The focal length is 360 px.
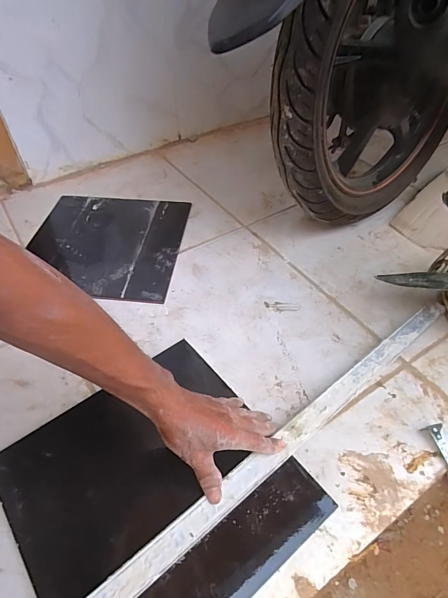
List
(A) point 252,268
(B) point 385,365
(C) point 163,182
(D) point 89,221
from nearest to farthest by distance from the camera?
(B) point 385,365 < (A) point 252,268 < (D) point 89,221 < (C) point 163,182

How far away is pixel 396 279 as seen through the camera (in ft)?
1.815

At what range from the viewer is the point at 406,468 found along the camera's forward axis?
43.4 cm

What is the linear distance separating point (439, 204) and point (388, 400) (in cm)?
49.1

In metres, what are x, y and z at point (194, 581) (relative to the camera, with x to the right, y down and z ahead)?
(-0.029, 0.282, 0.339)

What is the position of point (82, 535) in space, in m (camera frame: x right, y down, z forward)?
(-0.152, 0.253, 0.363)

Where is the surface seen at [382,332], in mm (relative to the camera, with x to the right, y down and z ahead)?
(248, 55, 575)

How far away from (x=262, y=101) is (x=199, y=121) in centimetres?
19.6

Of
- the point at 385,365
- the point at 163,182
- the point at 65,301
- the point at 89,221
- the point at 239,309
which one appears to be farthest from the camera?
the point at 163,182

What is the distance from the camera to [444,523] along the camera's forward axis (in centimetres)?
40.8

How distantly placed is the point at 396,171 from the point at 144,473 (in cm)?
73.2

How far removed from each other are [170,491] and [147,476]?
0.034 m

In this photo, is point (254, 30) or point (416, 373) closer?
point (254, 30)

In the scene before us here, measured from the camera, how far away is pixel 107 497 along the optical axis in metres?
0.390

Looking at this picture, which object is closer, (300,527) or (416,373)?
(300,527)

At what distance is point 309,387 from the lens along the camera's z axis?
1.644 ft

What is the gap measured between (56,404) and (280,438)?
0.302 meters

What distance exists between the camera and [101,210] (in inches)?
30.46

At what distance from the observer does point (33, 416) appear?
0.461 metres

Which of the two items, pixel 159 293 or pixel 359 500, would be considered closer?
pixel 359 500

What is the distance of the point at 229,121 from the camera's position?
1079 millimetres

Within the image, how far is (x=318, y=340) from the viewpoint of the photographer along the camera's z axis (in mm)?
558

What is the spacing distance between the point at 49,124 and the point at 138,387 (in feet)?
2.549
